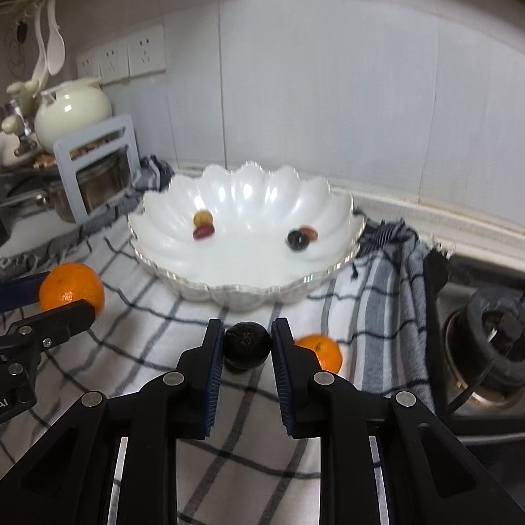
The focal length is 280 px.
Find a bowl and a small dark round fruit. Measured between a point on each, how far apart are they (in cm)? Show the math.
Bowl: at (244, 195), depth ≈ 42.7 cm
Small dark round fruit: at (247, 340), depth ≈ 11.3 cm
Difference in the image plane ≈ 12.6 cm
Depth difference = 42.7 − 11.3 = 31.4 cm
Total distance = √(difference in the image plane² + depth difference²) = √(12.6² + 31.4²) = 33.8 cm
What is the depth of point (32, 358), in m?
0.08
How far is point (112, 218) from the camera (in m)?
0.42
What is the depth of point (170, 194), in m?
0.38
